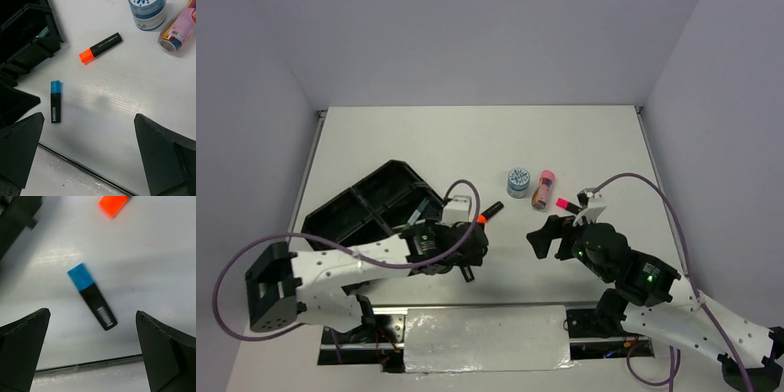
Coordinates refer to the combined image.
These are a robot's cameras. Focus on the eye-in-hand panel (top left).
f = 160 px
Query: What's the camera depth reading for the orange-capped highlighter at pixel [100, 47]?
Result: Estimated at 14.2 inches.
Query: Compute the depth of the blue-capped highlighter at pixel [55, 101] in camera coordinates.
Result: It's roughly 15.1 inches from the lens.
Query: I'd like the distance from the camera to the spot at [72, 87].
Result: Depth: 15.2 inches.
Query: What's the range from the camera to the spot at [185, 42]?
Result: The camera is 10.9 inches from the spot at [185, 42].
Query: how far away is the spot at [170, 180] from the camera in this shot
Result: Close to 3.2 inches.
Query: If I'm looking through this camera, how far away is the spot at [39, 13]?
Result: 16.5 inches, roughly.
